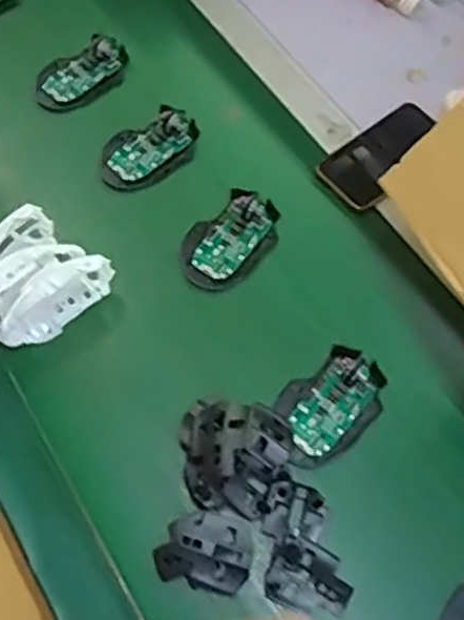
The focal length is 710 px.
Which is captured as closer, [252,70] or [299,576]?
[299,576]

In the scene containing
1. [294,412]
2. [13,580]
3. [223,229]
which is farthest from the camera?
[223,229]

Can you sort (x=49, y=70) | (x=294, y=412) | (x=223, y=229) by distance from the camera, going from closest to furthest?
(x=294, y=412), (x=223, y=229), (x=49, y=70)

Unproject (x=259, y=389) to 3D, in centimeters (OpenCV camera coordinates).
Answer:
(2.9, 8.3, 75.8)

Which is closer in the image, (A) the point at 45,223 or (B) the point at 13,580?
(B) the point at 13,580

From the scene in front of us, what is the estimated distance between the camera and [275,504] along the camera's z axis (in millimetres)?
602

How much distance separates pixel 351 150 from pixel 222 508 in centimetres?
38.6

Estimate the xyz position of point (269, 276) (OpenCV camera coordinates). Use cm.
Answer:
(4.1, -3.7, 78.1)

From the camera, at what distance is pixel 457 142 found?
1.793 ft

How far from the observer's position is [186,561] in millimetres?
572

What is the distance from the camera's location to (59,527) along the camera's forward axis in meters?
0.609

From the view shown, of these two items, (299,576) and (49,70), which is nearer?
(299,576)

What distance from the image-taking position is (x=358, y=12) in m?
0.868

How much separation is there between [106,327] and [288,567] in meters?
0.268

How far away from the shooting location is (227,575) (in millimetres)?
579

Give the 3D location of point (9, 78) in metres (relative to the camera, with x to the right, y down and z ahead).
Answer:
(-0.263, -0.274, 0.821)

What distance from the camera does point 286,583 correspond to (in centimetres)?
58.2

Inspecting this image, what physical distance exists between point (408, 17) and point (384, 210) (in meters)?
0.295

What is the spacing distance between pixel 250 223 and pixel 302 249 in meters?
0.085

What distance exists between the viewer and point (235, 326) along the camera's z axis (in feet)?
2.564

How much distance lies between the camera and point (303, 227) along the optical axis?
30.23 inches

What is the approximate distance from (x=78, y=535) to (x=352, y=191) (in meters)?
0.418

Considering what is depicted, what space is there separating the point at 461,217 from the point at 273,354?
28.9 centimetres
